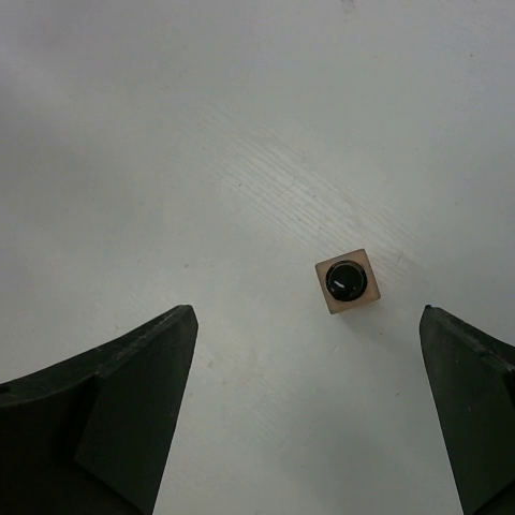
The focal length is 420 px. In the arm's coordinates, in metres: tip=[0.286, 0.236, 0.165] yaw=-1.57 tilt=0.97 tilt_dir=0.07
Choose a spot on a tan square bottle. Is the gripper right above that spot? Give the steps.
Tan square bottle: at (346, 283)
Going straight down, the gripper lands at: (332, 308)
Offset right in the picture ≈ 0.012 m
Offset up in the picture ≈ 0.014 m
Picture right, in the arm's axes = (cos(yaw), sin(yaw)) = (cos(-1.57), sin(-1.57)) = (0.001, -1.000)
Picture up, in the arm's axes = (-sin(yaw), cos(yaw)) = (1.000, 0.001)
Move = offset right × picture right + offset up × picture up = 0.012 × (0.001, -1.000) + 0.014 × (1.000, 0.001) = (0.014, -0.012) m
Target = tip + move = (0.286, 0.236) + (0.014, -0.012) = (0.300, 0.224) m
Distance to move = √(0.014² + (-0.012)²) = 0.018 m
Lined up (within 0.02 m)? 0.018 < 0.02, so yes
